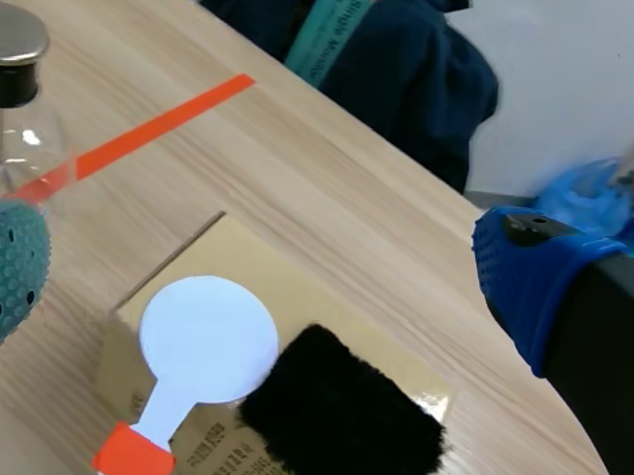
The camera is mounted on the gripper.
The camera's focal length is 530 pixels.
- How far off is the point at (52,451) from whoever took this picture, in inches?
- Maybe 12.0 inches.
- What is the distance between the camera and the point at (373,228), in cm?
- Estimated at 52.4 centimeters.
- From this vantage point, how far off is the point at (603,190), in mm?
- 1791 millimeters, roughly.
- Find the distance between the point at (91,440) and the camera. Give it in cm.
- Somewhere near 31.6 centimeters.
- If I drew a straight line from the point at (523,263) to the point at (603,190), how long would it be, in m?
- It's about 1.949 meters.
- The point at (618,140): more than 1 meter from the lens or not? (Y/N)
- Y
